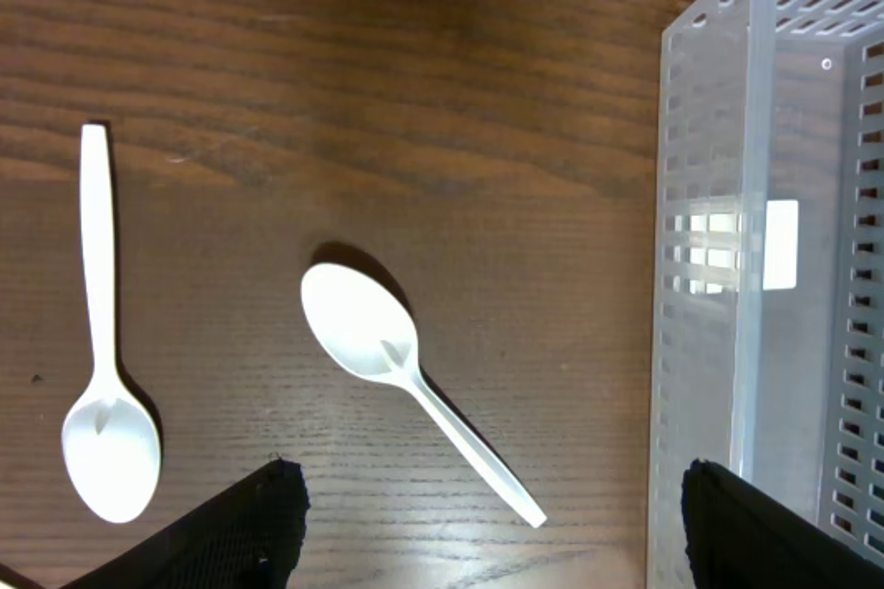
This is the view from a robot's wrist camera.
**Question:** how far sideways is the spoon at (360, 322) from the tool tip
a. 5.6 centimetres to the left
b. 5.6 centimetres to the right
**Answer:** a

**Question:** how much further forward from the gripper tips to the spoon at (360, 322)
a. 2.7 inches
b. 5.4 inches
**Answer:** b

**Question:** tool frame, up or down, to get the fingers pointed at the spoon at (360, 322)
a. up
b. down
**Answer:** b

